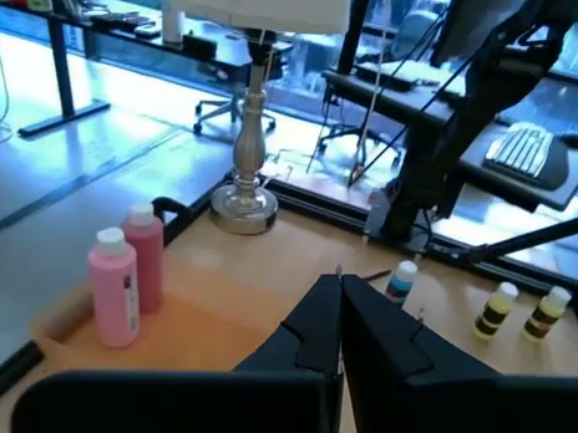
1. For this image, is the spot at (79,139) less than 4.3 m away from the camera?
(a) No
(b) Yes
b
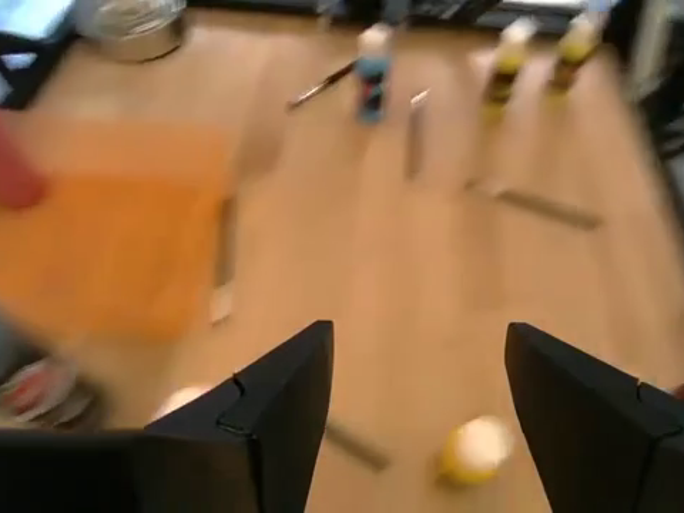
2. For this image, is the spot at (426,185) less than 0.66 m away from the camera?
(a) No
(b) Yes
b
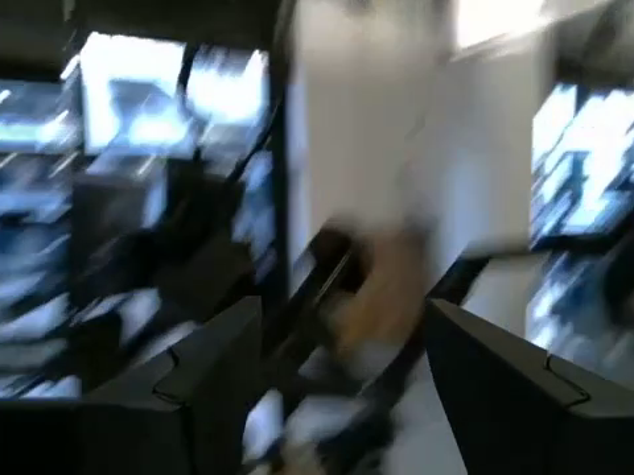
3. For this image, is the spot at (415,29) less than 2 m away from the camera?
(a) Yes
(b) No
b
